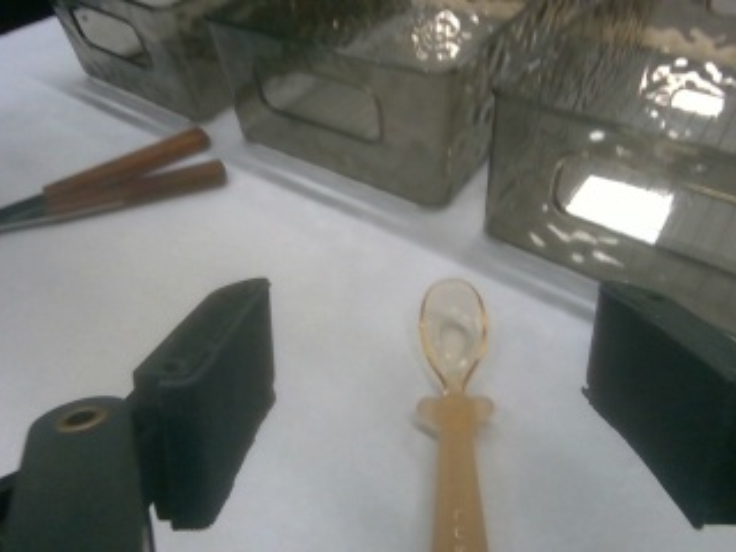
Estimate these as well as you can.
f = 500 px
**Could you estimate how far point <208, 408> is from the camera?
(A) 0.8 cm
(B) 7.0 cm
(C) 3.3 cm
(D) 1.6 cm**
B

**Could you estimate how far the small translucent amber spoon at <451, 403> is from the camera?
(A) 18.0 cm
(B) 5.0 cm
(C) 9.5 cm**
A

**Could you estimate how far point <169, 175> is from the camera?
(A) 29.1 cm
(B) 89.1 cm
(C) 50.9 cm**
A

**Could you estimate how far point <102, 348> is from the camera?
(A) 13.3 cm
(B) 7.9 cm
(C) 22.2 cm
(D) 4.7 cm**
C

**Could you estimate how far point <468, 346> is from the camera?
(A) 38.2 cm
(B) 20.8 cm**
B

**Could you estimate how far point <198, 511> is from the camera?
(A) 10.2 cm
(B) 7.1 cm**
B

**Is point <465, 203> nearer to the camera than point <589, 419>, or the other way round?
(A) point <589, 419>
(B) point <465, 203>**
A

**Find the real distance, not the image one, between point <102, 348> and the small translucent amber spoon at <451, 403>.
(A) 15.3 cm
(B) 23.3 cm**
A

